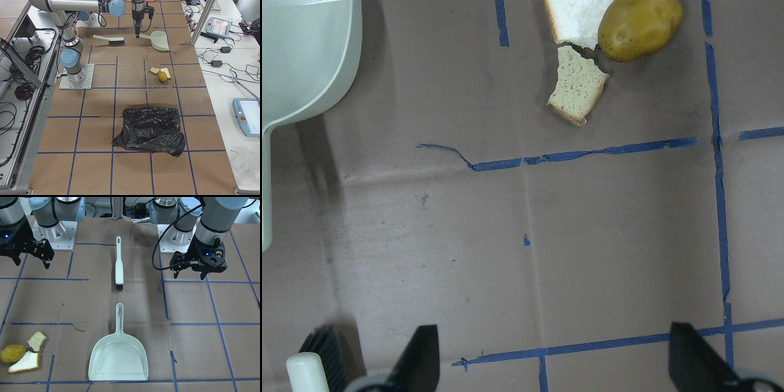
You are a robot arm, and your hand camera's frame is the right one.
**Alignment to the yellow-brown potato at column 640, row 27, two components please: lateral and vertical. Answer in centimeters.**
11 centimeters right, 20 centimeters up

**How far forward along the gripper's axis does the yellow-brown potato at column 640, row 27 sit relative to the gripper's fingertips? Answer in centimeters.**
Approximately 25 centimeters

